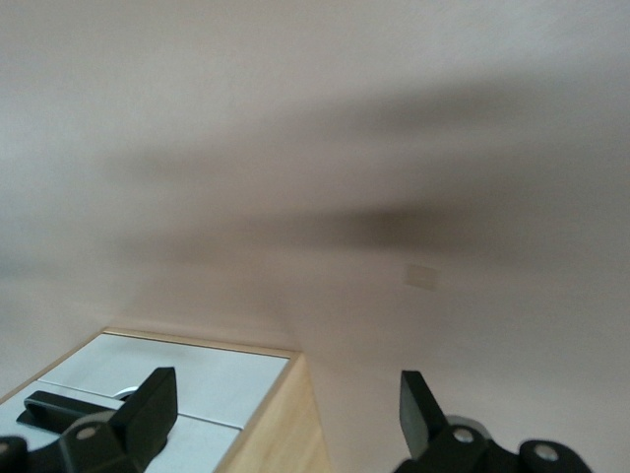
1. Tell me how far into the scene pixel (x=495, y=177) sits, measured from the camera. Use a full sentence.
Pixel (x=495, y=177) appears at a camera distance of 28.8 cm.
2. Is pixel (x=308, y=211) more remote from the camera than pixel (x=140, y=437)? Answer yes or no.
Yes.
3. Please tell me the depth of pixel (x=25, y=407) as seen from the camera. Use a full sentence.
Pixel (x=25, y=407) is at a depth of 42.9 cm.
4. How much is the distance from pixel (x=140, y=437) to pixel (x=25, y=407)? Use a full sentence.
The real-world distance between pixel (x=140, y=437) and pixel (x=25, y=407) is approximately 43.5 cm.
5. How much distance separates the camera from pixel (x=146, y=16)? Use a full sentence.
The scene depth at pixel (x=146, y=16) is 33.8 cm.
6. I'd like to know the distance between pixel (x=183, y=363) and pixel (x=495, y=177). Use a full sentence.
Taking depth into account, pixel (x=183, y=363) and pixel (x=495, y=177) are 39.0 cm apart.
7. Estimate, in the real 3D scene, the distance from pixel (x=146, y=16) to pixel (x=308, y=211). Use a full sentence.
The vector from pixel (x=146, y=16) to pixel (x=308, y=211) has a length of 22.7 cm.
